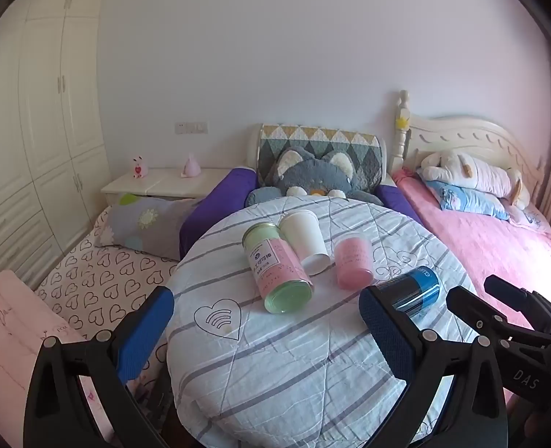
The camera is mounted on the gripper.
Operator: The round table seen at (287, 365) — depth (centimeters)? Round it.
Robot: 22 centimeters
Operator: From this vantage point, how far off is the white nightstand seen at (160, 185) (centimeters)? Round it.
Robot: 124 centimeters
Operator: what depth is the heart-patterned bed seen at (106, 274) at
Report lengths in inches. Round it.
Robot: 33 inches
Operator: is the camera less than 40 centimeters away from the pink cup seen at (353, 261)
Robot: Yes
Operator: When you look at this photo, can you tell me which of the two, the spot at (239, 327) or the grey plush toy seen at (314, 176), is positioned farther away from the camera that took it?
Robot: The grey plush toy seen at (314, 176)
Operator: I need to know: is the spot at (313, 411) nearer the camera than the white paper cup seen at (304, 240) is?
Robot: Yes
